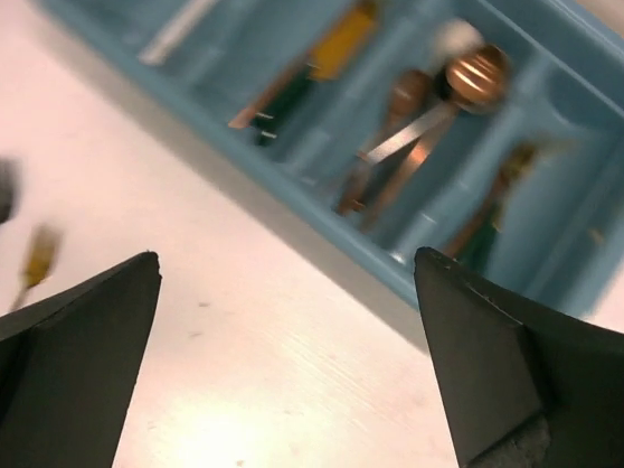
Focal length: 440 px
Operator: How far from the tips of my gripper is the tray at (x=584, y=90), in centimetres?
Robot: 40.5
